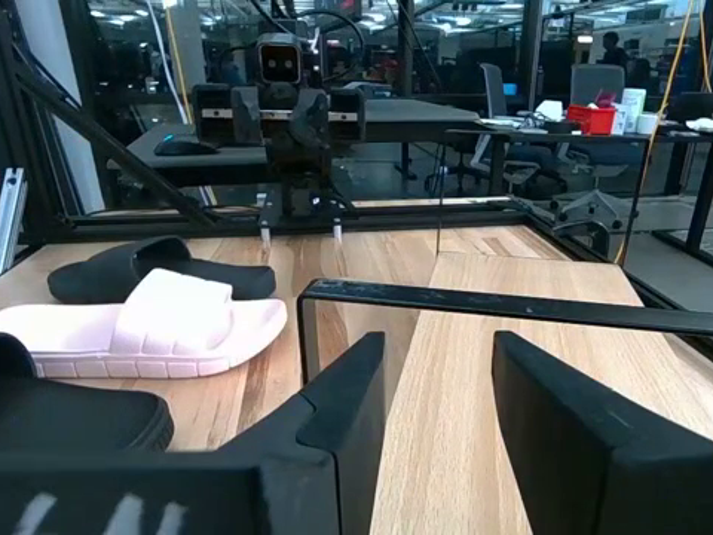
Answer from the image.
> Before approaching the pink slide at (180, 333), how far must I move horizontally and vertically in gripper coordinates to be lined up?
left: 18.6 cm, down: 12.8 cm
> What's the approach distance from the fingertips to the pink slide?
approximately 24.6 cm
